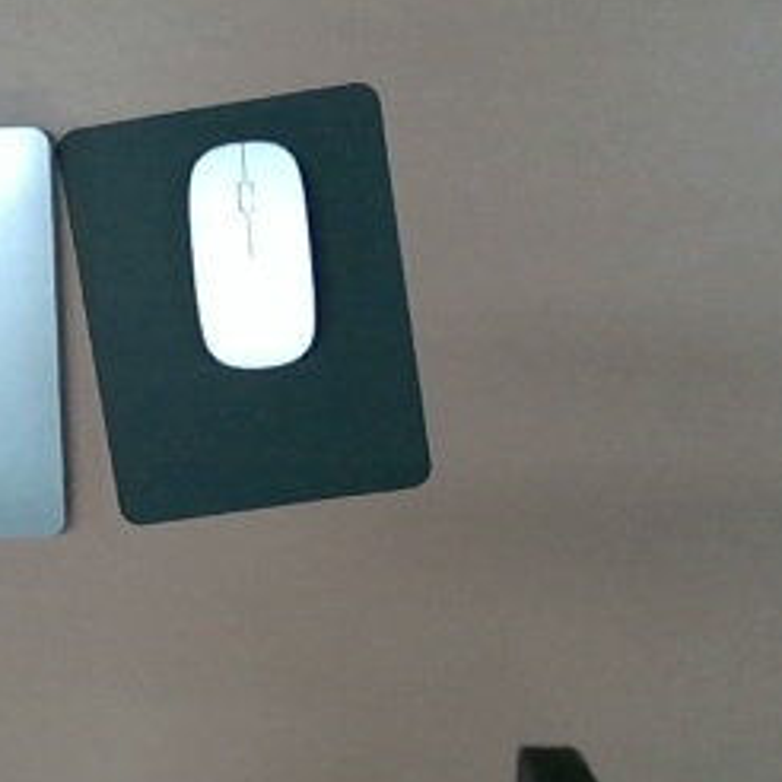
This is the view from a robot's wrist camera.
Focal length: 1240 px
Q1. From which side should air be blown at the mouse seen at (252, 220) to move it toward the photo's middle, left or right?
A1. left

Q2. If the mouse seen at (252, 220) were pushed sideways toward the image's nearest edge, would it go right or left?
A2. left

